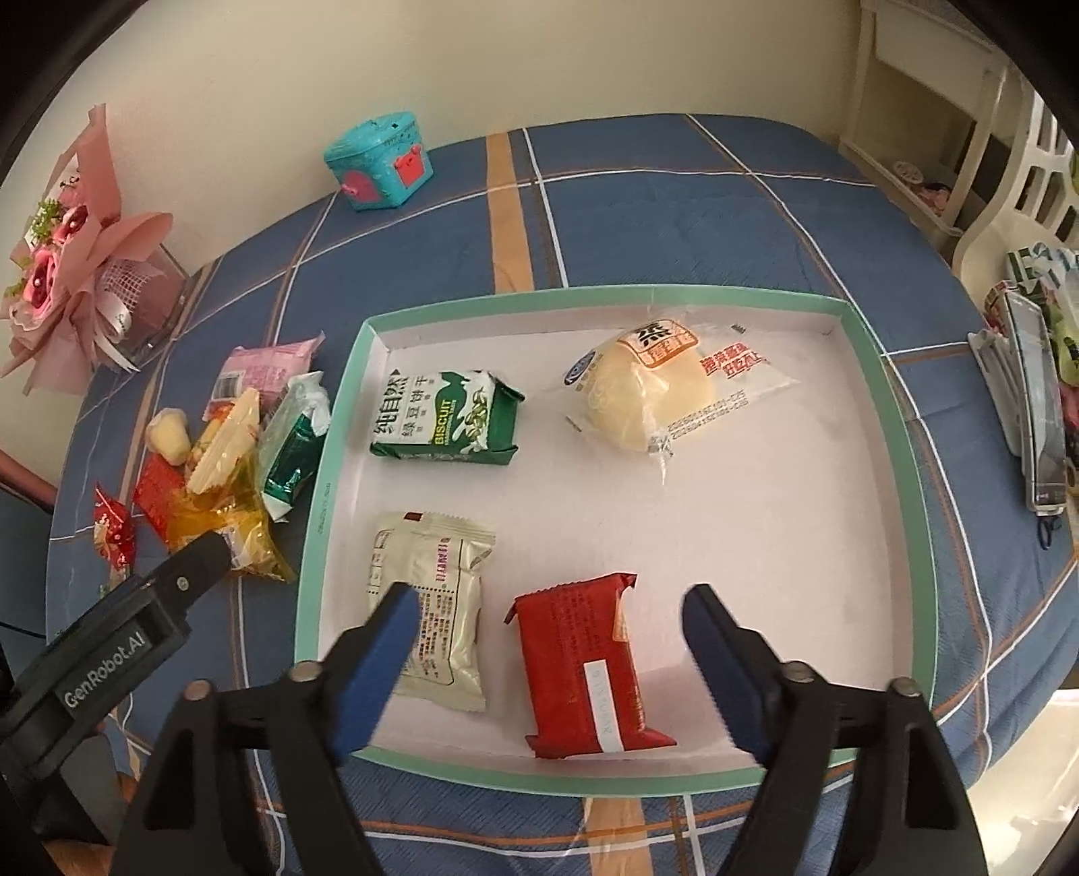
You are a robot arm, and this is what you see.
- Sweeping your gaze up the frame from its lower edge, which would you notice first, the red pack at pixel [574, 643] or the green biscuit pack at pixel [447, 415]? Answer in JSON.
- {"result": "the red pack"}
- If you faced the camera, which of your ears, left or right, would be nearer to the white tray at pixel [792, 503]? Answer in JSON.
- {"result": "left"}
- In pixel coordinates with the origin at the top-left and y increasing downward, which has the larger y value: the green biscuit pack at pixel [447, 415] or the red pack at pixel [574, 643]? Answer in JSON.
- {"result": "the red pack"}
